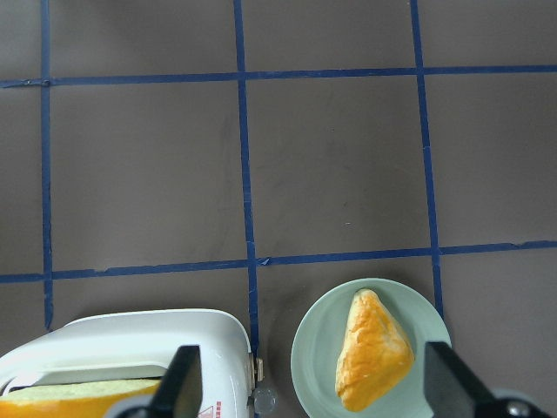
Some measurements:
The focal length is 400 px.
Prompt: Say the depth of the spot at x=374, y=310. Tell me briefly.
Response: Maybe 18.6 inches.

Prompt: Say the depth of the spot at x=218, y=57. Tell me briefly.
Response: Maybe 20.3 inches.

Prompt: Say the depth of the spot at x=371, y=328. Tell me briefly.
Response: Maybe 18.3 inches.

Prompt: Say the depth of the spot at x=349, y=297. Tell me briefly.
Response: Maybe 19.7 inches.

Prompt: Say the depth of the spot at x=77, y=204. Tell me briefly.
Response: Maybe 19.4 inches.

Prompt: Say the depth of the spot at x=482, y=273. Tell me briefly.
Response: Maybe 20.7 inches.

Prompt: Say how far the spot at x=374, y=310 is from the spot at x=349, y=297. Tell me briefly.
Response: Close to 1.5 inches.

